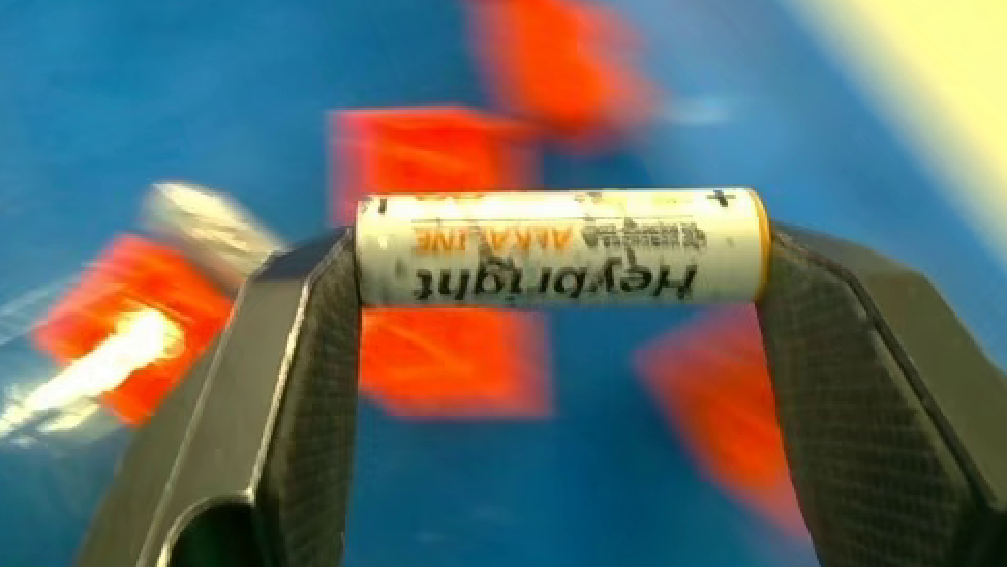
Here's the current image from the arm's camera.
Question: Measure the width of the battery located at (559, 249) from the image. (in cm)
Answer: 1.3

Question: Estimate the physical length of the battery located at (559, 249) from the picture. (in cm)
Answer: 4.8

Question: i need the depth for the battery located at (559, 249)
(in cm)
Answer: 9.4

